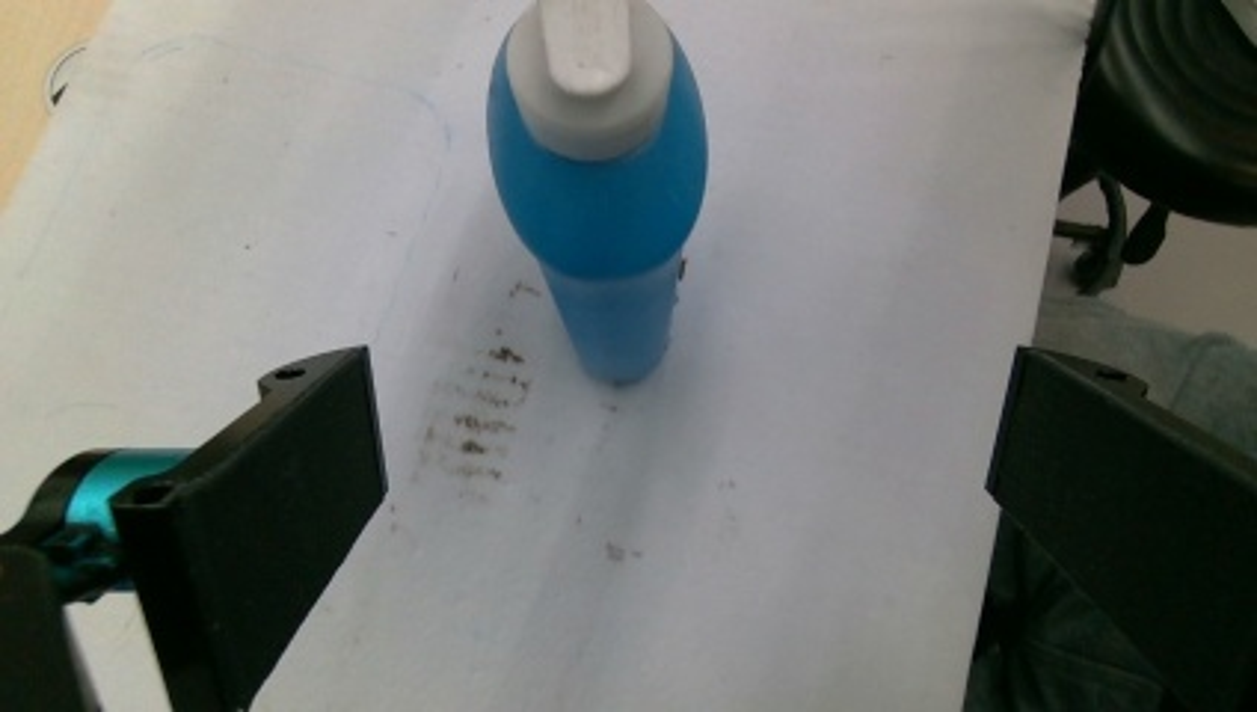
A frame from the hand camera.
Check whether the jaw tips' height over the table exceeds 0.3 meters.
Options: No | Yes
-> No
